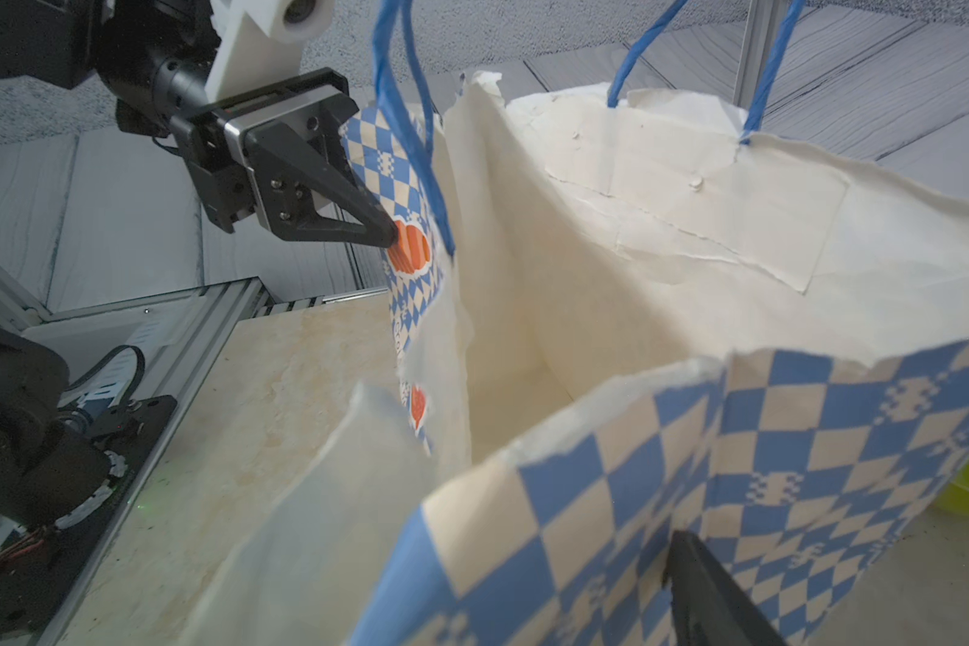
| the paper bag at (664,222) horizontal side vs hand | right |
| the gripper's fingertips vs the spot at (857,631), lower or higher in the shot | higher |
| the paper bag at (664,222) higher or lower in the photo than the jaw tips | higher |
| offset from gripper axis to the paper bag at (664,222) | 0.05 meters to the right, 0.04 meters up |
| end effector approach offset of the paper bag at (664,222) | 0.13 meters |
